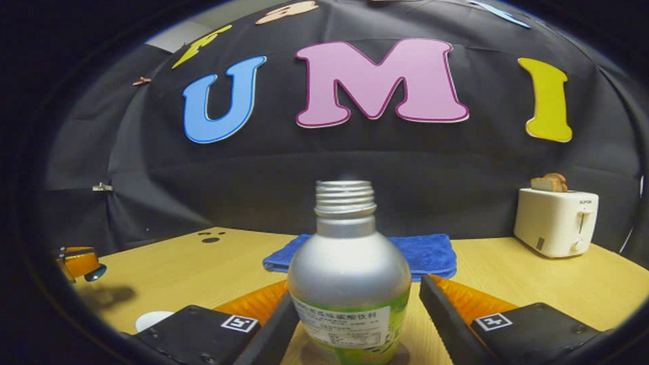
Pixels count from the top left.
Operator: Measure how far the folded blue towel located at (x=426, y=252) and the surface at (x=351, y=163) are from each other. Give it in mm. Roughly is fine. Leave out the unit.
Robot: 262
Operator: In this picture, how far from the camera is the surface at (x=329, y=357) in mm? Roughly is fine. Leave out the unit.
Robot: 109
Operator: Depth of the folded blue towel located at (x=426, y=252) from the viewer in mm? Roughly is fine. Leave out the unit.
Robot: 348
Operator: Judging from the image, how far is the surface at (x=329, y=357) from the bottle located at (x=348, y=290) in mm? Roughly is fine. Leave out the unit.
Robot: 93
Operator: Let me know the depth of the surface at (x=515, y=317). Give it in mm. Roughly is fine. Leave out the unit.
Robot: 48
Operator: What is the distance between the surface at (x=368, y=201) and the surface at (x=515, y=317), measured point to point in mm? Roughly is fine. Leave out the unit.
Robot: 105
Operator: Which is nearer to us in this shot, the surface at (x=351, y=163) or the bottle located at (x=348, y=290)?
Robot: bottle located at (x=348, y=290)
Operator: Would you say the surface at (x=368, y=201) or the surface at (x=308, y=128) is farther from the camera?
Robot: surface at (x=308, y=128)
